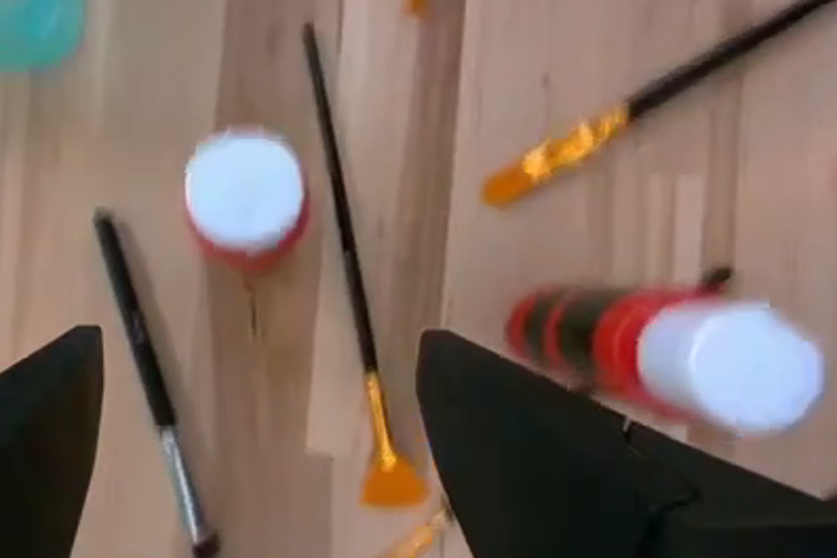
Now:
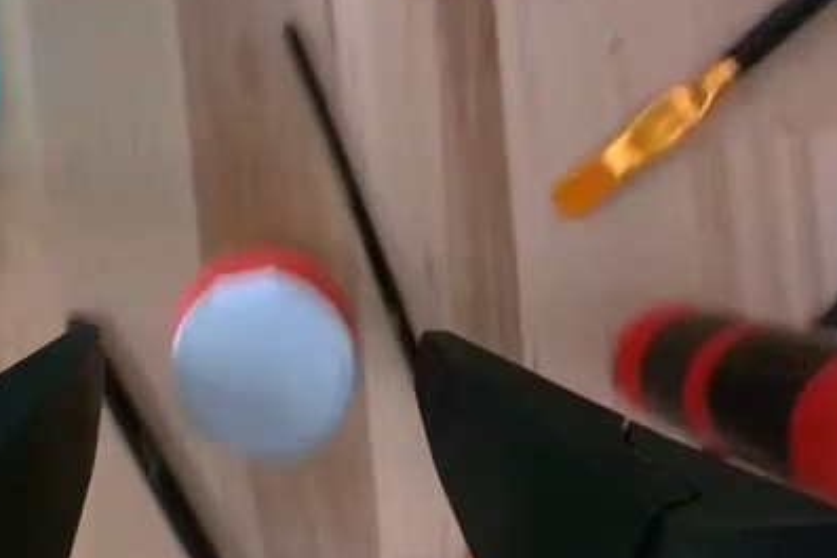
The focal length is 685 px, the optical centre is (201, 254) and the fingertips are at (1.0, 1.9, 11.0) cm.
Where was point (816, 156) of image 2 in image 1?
[680, 193]
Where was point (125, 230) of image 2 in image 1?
[154, 154]
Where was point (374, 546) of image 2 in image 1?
[302, 432]
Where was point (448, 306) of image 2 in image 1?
[390, 257]
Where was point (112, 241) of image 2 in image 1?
[143, 160]
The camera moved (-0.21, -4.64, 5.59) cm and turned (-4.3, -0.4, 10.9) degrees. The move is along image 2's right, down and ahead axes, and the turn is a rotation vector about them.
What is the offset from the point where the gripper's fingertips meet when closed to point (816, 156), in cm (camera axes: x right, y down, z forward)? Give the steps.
Same point in image 1: (680, 193)
Lens distortion: small
Corrected for the turn = (680, 193) rotated by (4.3, 0.4, -10.9) degrees = (669, 48)
Parallax in x = 669 - 816 = -147 px
Pixels from centre = 669 - 201 = 468 px
Depth = (focal length · move right - pixels from centre · move ahead) / parallax = (685 · (-0.21) - 468 · 5.59) / (-147) = (-143.85 - 2616.12) / (-147) = -2759.97 / (-147) = 18.8 cm
Right of the camera ≈ 17.1 cm
Down from the camera ≈ -2.7 cm
Offset = (right, down, depth) - fingertips = (17.1, -2.7, 18.8) - (1.0, 1.9, 11.0) = (16.1, -4.6, 7.8) cm
If I closed now, would that point be between the fingertips? no
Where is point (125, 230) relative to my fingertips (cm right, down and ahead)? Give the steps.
Same point in image 1: (154, 154)
Lens distortion: small
Corrected for the turn = (154, 154) rotated by (4.3, 0.4, -10.9) degrees = (135, 112)
Parallax in y = 112 - 230 = -118 px
Pixels from centre = 112 - 254 = -142 px
Depth = (focal length · move down - pixels from centre · move ahead) / parallax = (685 · (-4.64) - (-142) · 5.59) / (-118) = (-3178.4 - (-793.78)) / (-118) = -2384.62 / (-118) = 20.2 cm
Right of the camera = (x - centre x) · depth / focal length = (125 - 201) · 20.2 / 685 = -2.2 cm
Down from the camera = (y - centre y) · depth / focal length = (230 - 254) · 20.2 / 685 = -0.7 cm
Offset = (right, down, depth) - fingertips = (-2.2, -0.7, 20.2) - (1.0, 1.9, 11.0) = (-3.2, -2.6, 9.2) cm
If I closed now, would that point be between the fingertips? no
